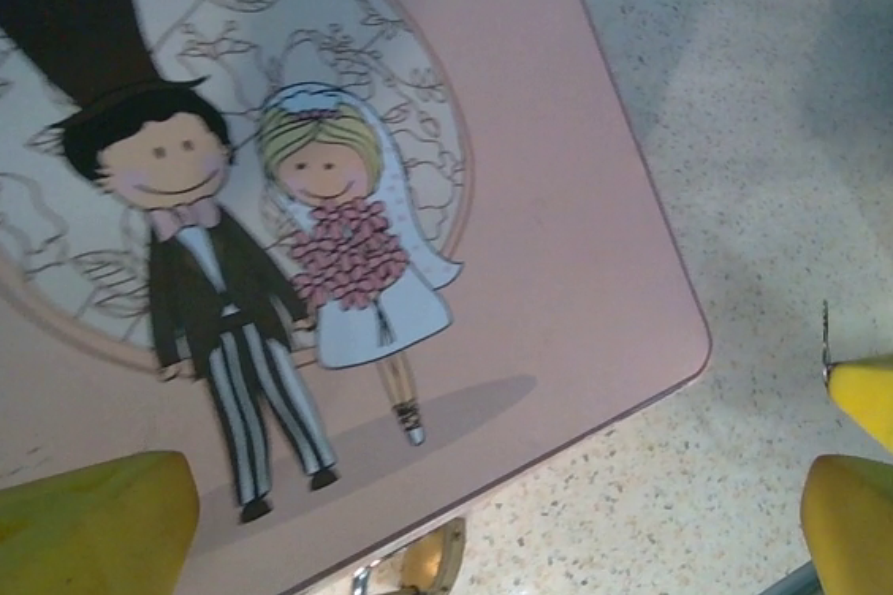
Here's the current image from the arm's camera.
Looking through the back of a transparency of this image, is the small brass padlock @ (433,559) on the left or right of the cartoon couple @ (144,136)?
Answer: left
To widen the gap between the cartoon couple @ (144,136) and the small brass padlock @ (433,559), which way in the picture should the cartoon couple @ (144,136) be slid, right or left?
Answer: left
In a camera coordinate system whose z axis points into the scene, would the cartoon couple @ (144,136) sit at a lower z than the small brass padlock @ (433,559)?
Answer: yes
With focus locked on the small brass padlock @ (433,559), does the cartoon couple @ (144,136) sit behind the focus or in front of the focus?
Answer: in front of the focus
